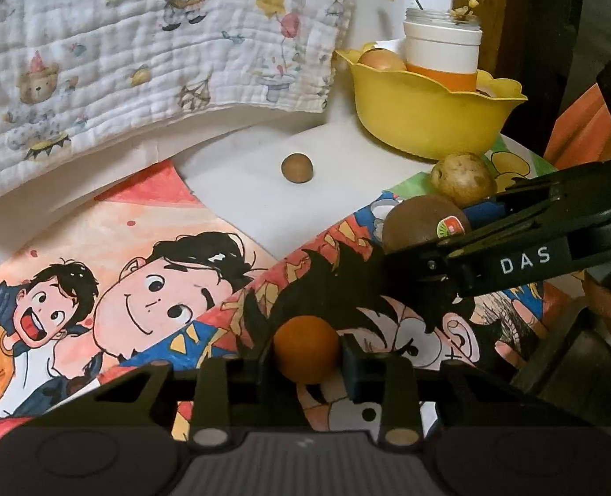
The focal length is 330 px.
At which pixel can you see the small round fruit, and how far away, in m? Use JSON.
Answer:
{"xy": [305, 348], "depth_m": 0.141}

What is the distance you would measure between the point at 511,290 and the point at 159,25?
32.2 centimetres

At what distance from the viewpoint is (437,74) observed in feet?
0.904

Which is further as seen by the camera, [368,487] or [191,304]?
[191,304]

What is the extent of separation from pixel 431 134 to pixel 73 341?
0.345 meters

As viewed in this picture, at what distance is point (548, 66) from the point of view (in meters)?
0.415

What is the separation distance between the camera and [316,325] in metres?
0.149

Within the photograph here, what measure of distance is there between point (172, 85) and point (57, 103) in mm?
92

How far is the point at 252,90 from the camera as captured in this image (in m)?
0.267

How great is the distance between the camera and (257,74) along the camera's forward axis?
0.260 m

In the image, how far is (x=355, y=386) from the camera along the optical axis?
10.2 cm

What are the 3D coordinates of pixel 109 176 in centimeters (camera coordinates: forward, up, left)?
(22.7, 6.0, 15.9)

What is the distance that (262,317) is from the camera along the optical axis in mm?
187

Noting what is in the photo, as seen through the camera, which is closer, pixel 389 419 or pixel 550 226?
pixel 389 419

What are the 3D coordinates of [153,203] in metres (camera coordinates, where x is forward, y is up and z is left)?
(0.263, 0.041, 0.134)

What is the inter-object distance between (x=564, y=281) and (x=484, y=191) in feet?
0.342

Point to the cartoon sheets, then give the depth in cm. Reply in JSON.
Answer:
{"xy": [136, 284], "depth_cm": 20.4}

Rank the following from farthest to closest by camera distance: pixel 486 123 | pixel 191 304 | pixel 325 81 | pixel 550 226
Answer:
pixel 325 81 → pixel 486 123 → pixel 191 304 → pixel 550 226

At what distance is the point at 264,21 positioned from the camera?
231mm
